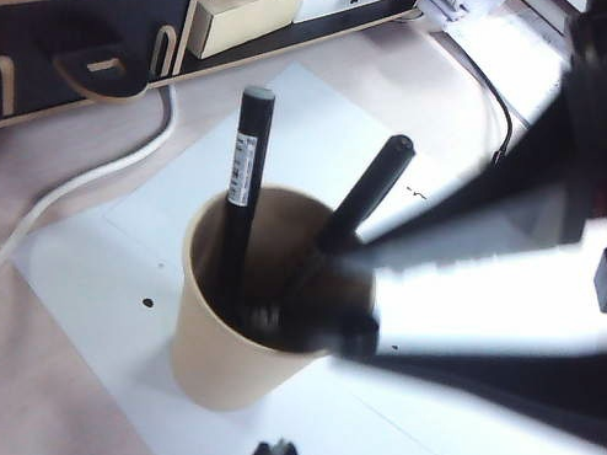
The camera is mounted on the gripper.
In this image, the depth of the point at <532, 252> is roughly 16.7 cm.
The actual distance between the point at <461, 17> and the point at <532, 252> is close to 36.2 cm.
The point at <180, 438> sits 25.0 cm from the camera.
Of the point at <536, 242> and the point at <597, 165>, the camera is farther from the point at <536, 242>.
